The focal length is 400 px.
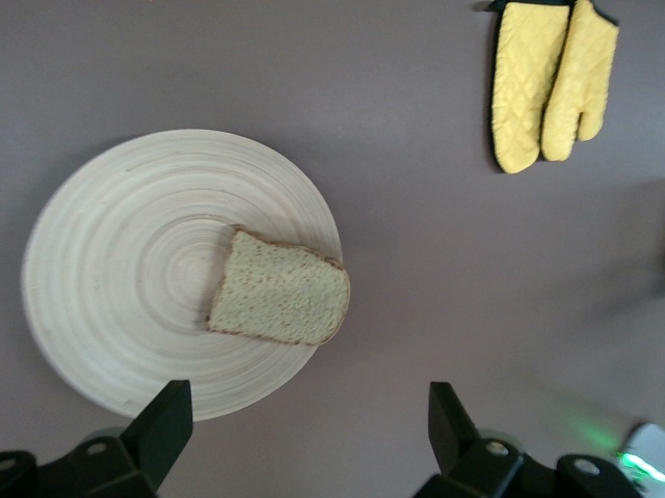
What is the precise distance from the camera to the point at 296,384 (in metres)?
0.531

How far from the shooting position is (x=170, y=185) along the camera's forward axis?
400mm

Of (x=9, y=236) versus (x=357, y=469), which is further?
(x=357, y=469)

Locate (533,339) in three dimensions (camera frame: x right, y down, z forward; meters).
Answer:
(0.359, 0.157, 0.728)

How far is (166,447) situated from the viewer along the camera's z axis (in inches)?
5.07

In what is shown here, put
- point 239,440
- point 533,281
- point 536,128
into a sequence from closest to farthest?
point 239,440
point 536,128
point 533,281

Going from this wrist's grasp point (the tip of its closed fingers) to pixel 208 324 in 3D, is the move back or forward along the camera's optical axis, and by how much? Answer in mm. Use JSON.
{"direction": "forward", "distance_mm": 283}

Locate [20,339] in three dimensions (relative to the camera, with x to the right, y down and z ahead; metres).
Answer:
(-0.303, 0.083, 0.383)

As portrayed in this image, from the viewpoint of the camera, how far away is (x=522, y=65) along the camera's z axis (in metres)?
0.556

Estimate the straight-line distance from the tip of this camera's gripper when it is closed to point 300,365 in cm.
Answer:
35.6

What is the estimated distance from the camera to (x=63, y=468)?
0.102 meters

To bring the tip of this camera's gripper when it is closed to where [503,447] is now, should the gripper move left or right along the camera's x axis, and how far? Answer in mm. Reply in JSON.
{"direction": "right", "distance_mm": 54}

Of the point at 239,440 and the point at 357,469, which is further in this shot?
the point at 357,469

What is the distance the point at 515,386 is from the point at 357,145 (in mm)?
543

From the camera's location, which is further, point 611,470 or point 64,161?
point 64,161

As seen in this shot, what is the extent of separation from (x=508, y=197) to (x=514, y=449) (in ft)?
1.890

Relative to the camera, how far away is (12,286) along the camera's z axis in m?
0.372

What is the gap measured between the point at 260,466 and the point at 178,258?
30.3cm

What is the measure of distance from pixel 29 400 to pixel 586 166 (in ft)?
2.781

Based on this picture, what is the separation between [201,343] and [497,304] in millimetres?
466

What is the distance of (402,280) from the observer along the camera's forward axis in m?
0.568

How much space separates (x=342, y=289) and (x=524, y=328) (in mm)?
419

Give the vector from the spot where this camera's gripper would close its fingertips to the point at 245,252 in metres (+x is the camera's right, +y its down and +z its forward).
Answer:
(-0.086, -0.063, 0.268)

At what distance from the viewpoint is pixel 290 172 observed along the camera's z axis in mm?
444

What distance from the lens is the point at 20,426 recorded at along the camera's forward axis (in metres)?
0.398

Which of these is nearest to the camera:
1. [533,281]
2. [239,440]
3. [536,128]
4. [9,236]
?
[9,236]

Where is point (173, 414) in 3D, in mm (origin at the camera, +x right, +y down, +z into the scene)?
(-54, 54, 134)
